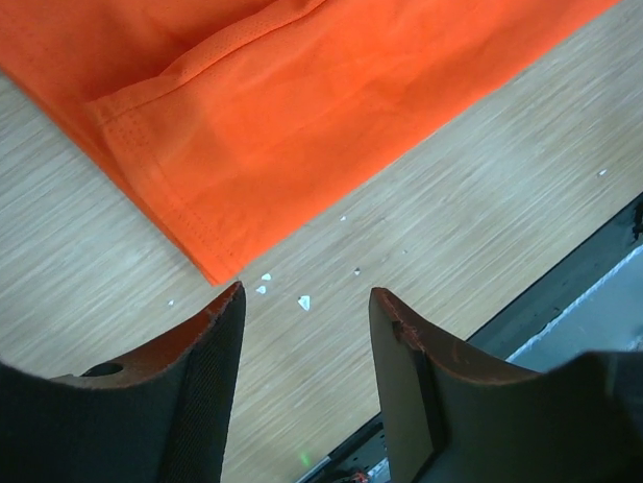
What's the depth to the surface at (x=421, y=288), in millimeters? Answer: approximately 373 millimeters
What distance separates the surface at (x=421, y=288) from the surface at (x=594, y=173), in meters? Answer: approximately 0.227 meters
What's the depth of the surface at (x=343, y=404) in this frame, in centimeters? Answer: approximately 41.1 centimeters
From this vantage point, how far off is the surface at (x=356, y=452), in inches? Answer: approximately 18.4 inches
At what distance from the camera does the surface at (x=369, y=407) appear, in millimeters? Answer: approximately 439 millimeters
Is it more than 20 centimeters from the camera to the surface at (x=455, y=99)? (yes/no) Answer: yes
